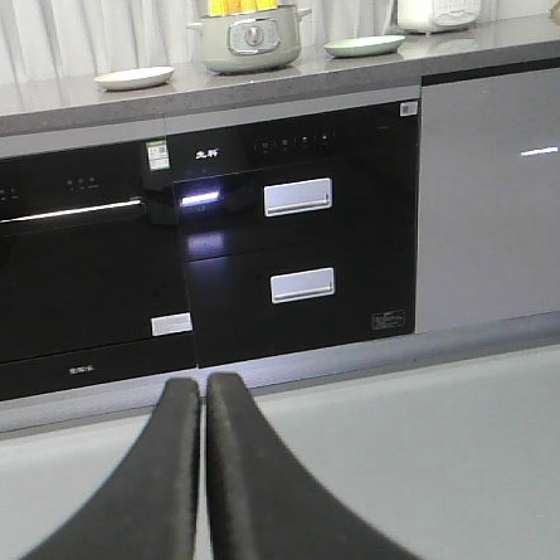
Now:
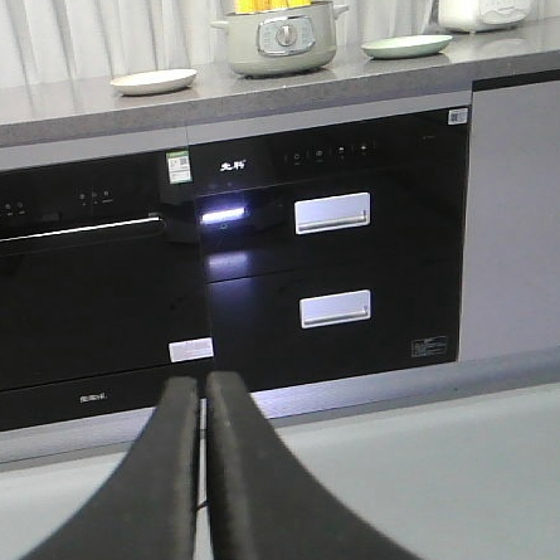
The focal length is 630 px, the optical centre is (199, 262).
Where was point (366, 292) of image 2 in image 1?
[330, 270]
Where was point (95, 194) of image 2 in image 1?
[81, 180]
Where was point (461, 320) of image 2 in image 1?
[417, 295]
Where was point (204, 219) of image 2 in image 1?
[183, 202]
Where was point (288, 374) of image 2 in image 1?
[261, 346]
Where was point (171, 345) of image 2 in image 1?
[153, 320]
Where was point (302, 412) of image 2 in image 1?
[275, 382]
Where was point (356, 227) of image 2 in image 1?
[320, 209]
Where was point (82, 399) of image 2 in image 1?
[71, 371]
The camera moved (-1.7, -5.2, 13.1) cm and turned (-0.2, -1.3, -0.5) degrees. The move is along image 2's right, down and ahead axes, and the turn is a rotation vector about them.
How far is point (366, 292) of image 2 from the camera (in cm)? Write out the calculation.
In image 1: (330, 270)
Lens distortion: small
Without the rotation = (330, 270) rotated by (0.2, 1.3, 0.5) degrees = (345, 269)
Parallax in y = 269 − 292 = -23 px
Pixels from centre = 269 − 262 = 7 px
Depth = (focal length × move down − pixels from centre × move ahead) ÷ parallax = (630 × (-5.2) − 7 × 13.1) ÷ (-23) = (-3276 − 91.7) ÷ (-23) = -3367.7 ÷ (-23) = 146.4 cm
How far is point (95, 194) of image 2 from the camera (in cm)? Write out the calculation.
In image 1: (81, 180)
Lens distortion: small
Without the rotation = (81, 180) rotated by (0.2, 1.3, 0.5) degrees = (96, 177)
Parallax in y = 177 − 194 = -17 px
Pixels from centre = 177 − 262 = -85 px
Depth = (focal length × move down − pixels from centre × move ahead) ÷ parallax = (630 × (-5.2) − (-85) × 13.1) ÷ (-17) = (-3276 − (-1113.5)) ÷ (-17) = -2162.5 ÷ (-17) = 127.2 cm
